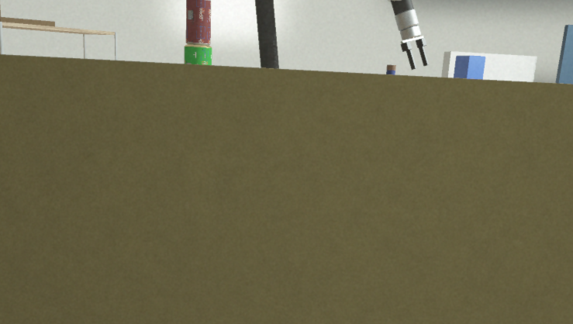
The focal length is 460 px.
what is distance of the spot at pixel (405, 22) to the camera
51.4 inches
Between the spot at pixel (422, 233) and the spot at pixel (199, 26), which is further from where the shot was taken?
the spot at pixel (199, 26)
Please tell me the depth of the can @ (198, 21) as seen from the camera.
47.8 inches
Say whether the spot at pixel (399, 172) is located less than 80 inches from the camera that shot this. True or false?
true
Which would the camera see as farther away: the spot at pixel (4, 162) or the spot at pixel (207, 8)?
the spot at pixel (207, 8)
